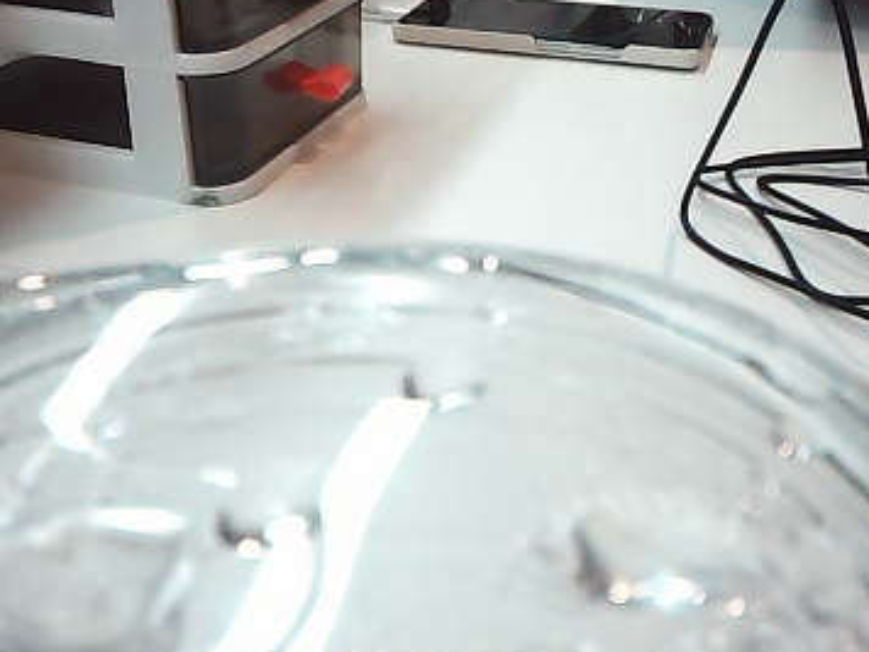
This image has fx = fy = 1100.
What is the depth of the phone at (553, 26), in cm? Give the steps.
Physical size ≈ 16.4 cm
Edges: (407, 13), (711, 42)
Size in pixels = √((711 − 407)² + (42 − 13)²) = 305 px
Distance = focal length × physical size ÷ size in pixels = 1100 × 16.4 ÷ 305 = 59.1 cm
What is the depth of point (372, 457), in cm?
27.4
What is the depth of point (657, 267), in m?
0.367
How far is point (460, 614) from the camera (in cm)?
22.7
